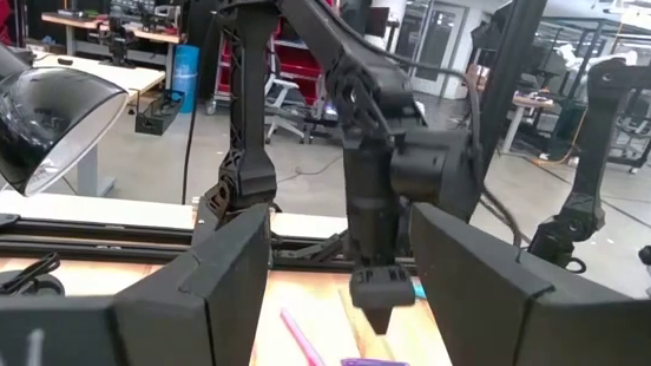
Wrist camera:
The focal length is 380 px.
<question>How far apart sideways are the gripper tips and the pink marker, and in what direction? Give it in centimetres.</question>
<answer>3.8 cm to the left</answer>
<question>How far does the hand need to go straight ahead to be even with the pink marker? Give it in centimetres.</question>
<answer>30.5 cm</answer>
<question>How far do you have to raise or lower the gripper, in its own frame, to point straight at the pink marker? Give it in centimetres.</question>
<answer>32.2 cm down</answer>
